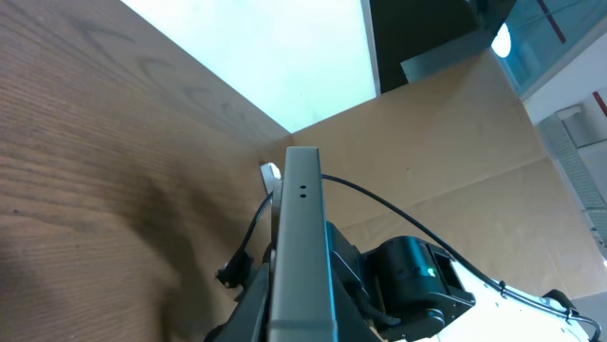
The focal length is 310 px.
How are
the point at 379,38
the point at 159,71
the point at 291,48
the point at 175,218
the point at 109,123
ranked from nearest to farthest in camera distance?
the point at 109,123 → the point at 175,218 → the point at 159,71 → the point at 291,48 → the point at 379,38

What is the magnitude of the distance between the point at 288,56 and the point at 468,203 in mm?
695

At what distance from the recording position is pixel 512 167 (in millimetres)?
934

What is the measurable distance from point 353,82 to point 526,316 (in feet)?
2.62

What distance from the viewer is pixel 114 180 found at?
33.6 centimetres

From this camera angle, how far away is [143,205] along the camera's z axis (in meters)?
0.36

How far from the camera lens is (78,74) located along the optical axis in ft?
1.11

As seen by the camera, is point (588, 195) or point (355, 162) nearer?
point (355, 162)

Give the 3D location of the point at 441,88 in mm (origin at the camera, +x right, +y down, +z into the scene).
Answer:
(461, -282, 1046)

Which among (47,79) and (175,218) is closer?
(47,79)

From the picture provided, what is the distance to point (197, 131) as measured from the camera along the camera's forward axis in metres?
0.55

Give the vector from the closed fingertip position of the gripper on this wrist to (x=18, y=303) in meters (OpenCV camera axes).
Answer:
(-0.204, 0.060, 0.123)

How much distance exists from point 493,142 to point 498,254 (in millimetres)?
339

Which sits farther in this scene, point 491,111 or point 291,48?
point 491,111

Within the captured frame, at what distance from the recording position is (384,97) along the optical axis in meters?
1.11

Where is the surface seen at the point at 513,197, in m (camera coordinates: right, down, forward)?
(0.624, 0.077, 0.919)

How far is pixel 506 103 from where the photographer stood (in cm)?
97.1

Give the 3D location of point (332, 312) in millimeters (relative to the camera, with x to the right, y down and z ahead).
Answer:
(6, 32, 70)

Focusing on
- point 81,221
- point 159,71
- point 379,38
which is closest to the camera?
point 81,221

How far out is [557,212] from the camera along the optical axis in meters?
0.88

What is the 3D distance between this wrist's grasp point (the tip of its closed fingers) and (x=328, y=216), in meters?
1.02

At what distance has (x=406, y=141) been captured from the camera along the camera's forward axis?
41.17 inches

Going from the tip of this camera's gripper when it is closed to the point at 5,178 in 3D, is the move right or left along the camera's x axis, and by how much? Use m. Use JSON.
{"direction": "left", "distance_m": 0.233}

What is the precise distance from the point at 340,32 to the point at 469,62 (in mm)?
573

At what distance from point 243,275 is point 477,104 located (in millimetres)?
968

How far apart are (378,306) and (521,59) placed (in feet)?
10.93

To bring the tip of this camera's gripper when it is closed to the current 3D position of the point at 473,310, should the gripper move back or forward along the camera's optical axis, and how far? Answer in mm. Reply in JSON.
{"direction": "forward", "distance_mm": 166}
